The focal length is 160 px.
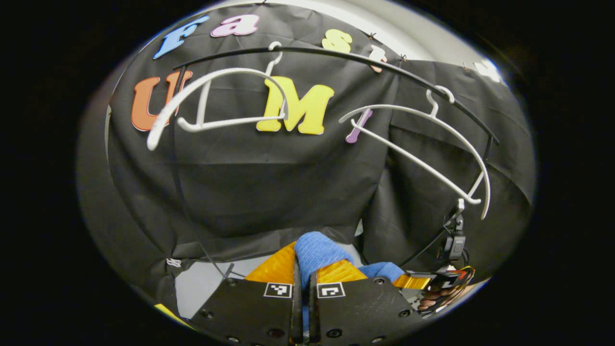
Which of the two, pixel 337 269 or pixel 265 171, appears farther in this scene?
pixel 265 171

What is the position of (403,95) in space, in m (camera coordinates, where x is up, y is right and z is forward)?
(0.607, 0.658, 0.747)

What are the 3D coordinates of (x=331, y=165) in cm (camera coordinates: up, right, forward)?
(6.1, 13.7, 81.3)

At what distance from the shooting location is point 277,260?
0.10m

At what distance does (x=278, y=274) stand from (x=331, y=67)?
2.787 feet

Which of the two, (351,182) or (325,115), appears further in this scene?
(351,182)

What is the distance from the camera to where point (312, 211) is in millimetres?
921

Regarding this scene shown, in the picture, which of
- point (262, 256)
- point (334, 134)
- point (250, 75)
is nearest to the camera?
point (250, 75)

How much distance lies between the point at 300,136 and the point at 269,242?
0.75 meters

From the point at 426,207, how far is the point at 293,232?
85.0 cm

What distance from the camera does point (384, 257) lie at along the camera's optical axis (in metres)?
0.92

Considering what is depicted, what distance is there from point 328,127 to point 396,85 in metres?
0.69

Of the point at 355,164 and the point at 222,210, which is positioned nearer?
the point at 222,210

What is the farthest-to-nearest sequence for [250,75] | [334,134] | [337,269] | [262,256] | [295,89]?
[262,256], [334,134], [295,89], [250,75], [337,269]

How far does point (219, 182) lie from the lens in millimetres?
582

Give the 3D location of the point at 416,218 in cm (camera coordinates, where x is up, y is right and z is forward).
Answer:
(-30.3, 67.4, 72.3)

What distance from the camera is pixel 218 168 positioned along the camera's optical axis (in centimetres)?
55.4

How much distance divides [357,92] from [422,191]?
73.9 centimetres

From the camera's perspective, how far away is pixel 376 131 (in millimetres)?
847

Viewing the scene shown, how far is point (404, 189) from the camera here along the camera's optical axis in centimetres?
81.4

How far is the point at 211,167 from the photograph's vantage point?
21.14 inches

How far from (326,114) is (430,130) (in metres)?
0.59

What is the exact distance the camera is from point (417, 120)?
676 mm
